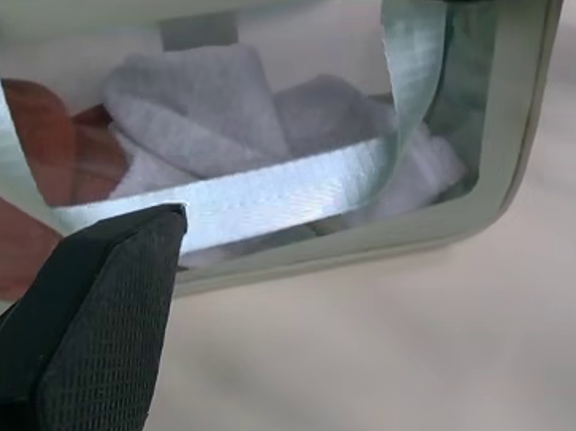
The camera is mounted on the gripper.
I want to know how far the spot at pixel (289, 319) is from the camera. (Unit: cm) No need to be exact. approx. 27 centimetres
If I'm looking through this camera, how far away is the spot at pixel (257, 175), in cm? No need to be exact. approx. 25 centimetres
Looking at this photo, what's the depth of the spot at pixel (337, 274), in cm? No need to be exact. approx. 28 centimetres
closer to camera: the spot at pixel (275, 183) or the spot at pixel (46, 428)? the spot at pixel (46, 428)
